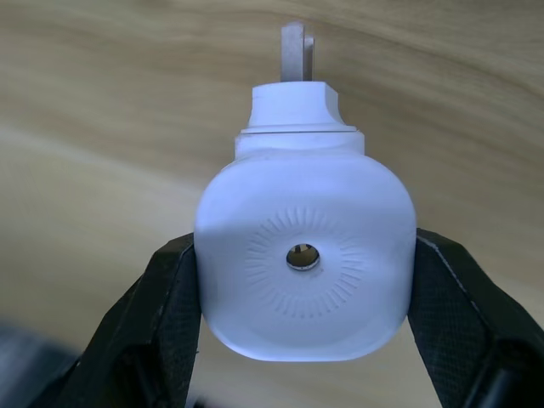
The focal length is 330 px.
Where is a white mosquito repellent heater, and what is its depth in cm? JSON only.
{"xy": [304, 227], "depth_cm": 8.1}
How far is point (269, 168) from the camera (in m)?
0.080
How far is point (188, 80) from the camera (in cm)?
13.1
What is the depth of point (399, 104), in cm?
12.2
